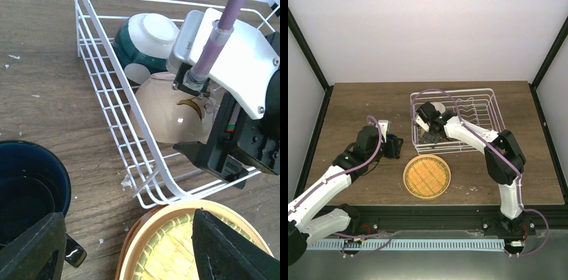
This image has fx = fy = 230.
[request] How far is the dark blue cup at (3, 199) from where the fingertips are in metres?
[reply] 0.193 m
